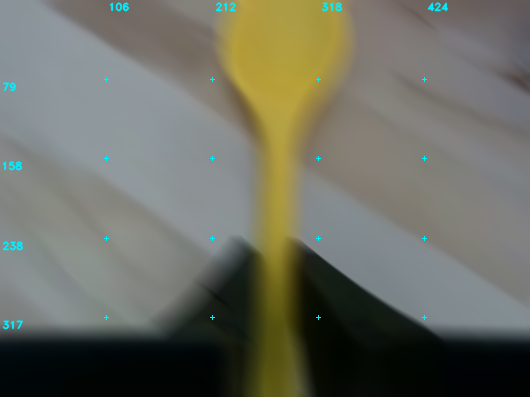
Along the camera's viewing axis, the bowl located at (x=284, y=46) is 129mm out.
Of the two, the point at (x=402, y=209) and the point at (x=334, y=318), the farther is the point at (x=402, y=209).
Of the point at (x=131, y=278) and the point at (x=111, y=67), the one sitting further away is the point at (x=111, y=67).
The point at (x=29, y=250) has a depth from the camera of 109mm.
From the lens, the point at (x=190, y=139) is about 126mm away.
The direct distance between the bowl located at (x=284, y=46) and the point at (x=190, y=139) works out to 47mm.
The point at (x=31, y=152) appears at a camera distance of 120mm.
